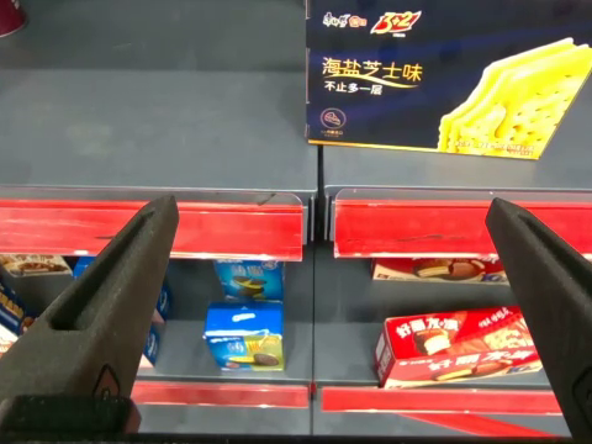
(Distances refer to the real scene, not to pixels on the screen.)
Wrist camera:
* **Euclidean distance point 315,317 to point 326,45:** 19.3 in.
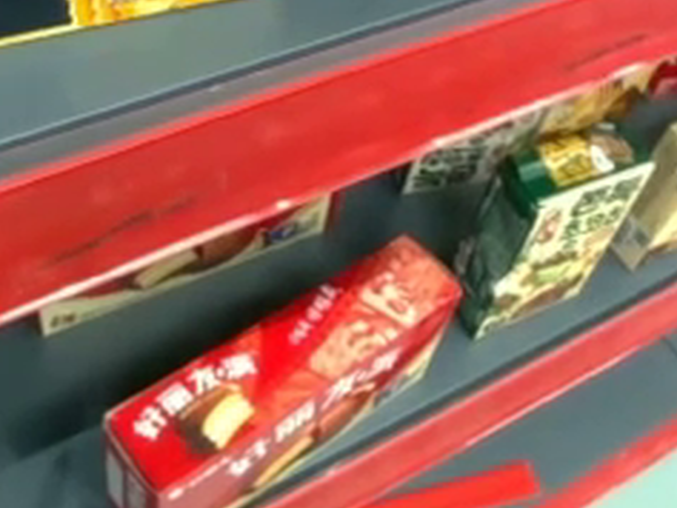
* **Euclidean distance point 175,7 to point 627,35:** 6.8 in.
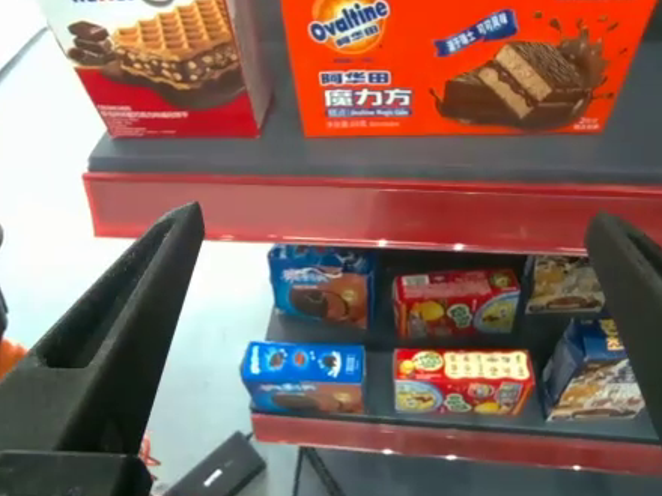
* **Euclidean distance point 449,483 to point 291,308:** 18.2 in.
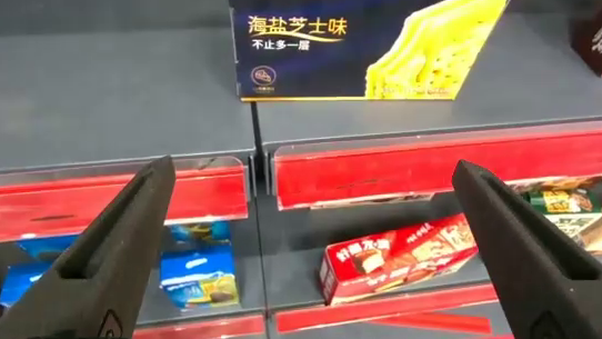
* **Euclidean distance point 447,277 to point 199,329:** 16.5 in.
